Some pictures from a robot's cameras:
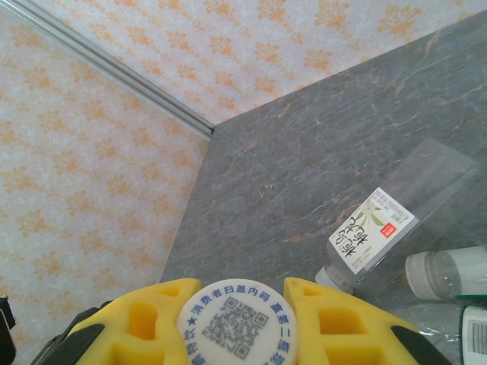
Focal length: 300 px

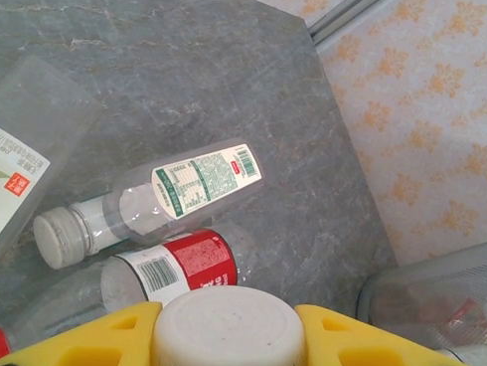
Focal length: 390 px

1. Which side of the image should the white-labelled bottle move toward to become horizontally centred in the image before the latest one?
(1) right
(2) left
2
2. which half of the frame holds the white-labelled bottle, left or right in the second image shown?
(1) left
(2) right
1
